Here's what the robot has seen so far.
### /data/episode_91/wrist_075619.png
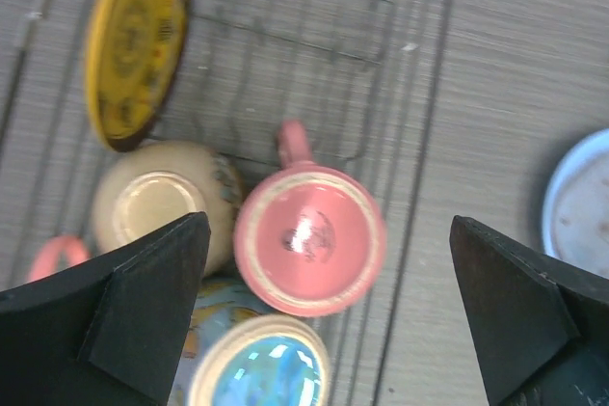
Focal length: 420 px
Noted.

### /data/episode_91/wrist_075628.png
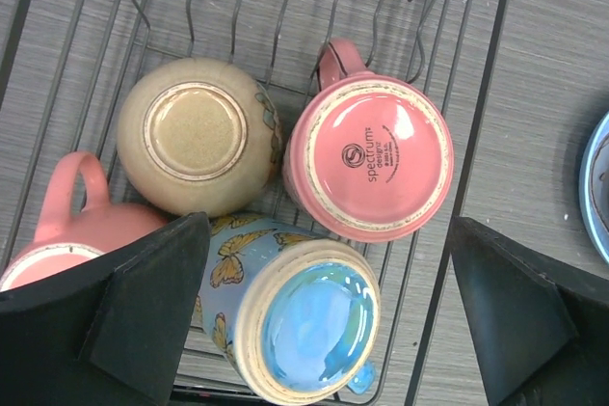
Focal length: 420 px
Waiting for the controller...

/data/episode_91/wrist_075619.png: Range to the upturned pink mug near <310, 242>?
~0.236 m.
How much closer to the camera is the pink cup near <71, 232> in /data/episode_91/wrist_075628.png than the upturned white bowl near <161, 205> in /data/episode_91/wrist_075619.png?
0.073 m.
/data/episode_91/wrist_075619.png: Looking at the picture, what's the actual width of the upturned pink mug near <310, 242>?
~0.085 m.
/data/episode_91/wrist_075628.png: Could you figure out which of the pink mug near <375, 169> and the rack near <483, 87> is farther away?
The rack.
